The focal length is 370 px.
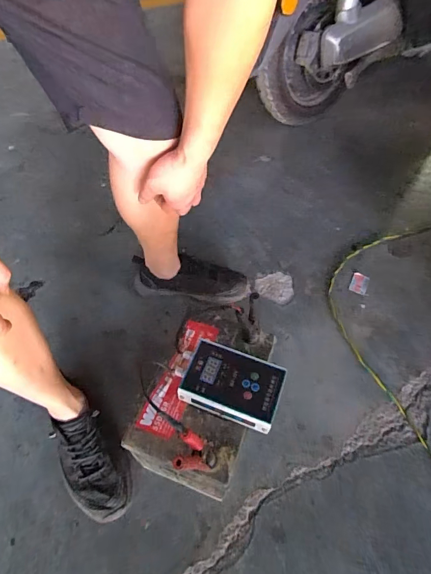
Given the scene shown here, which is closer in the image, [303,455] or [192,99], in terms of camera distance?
[192,99]

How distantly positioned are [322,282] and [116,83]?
2.226ft

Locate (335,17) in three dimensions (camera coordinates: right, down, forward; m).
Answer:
(0.355, -0.795, 1.083)

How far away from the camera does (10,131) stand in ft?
4.550

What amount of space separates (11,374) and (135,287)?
0.419m

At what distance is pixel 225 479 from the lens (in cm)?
50.6

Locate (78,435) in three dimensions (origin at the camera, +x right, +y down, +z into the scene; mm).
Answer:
(-245, 266, 654)

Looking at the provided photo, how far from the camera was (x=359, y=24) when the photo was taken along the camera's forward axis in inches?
44.03

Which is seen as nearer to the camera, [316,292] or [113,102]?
[113,102]

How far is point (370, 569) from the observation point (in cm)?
60.5

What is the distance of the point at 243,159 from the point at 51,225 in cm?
64.9

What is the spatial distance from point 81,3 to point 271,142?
0.993m

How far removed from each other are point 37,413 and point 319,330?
640mm

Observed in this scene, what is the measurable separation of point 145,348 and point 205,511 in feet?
1.155

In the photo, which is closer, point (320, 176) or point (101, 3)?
point (101, 3)

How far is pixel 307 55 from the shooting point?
1.118m

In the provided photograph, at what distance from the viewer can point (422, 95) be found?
1490 mm

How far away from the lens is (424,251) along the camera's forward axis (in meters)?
1.015

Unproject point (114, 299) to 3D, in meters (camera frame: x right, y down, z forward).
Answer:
(-0.245, 0.030, 0.896)

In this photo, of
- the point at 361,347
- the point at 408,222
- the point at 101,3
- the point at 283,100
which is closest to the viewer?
the point at 101,3

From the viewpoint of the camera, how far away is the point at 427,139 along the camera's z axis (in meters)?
1.383

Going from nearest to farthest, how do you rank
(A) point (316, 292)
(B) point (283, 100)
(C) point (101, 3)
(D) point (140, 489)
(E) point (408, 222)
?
(C) point (101, 3) < (D) point (140, 489) < (A) point (316, 292) < (E) point (408, 222) < (B) point (283, 100)

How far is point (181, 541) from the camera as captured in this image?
2.070ft
